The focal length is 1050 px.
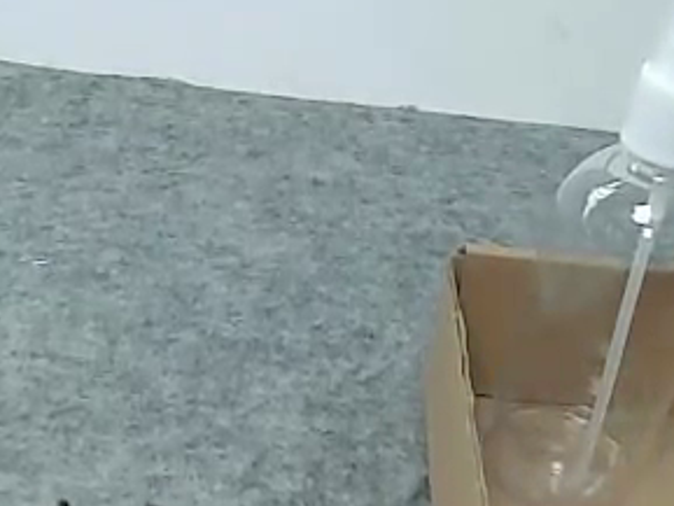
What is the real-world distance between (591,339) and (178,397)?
0.125 meters

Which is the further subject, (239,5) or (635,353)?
(239,5)

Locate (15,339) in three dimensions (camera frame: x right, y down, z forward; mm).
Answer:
(-107, 28, 341)

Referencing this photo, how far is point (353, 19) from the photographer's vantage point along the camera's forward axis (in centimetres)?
50.1

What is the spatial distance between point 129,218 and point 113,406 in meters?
0.100

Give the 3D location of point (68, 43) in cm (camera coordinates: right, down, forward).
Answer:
(-13.1, -10.3, 51.4)

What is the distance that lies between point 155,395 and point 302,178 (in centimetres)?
13.4

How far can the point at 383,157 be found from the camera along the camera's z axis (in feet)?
1.475

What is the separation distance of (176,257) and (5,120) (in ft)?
0.386

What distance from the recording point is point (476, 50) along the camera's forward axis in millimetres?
505

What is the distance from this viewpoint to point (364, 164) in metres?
0.445

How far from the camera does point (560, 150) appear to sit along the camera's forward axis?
0.475m

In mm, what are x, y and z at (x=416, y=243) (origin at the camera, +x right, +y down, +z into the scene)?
(29, -3, 404)

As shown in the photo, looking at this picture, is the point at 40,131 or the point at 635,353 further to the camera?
the point at 40,131

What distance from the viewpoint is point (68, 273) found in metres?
0.370

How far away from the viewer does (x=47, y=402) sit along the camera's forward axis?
32.0 centimetres

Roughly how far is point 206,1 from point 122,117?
8.0 cm

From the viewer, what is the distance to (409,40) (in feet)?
1.659

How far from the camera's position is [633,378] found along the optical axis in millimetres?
292

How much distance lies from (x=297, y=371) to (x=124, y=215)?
10.5 cm
